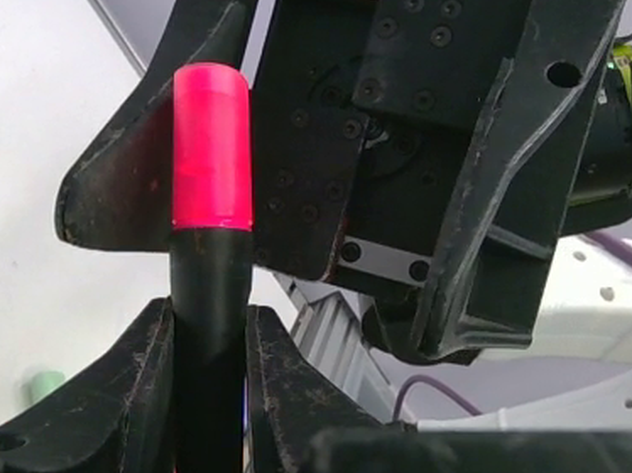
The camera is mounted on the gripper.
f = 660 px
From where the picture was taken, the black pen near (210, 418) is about 13 cm away.
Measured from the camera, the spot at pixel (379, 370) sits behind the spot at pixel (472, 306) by 70 cm.
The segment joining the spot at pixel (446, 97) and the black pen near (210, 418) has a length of 11 cm.
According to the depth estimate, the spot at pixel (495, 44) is 18 cm from the camera.
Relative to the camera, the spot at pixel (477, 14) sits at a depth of 18 cm.
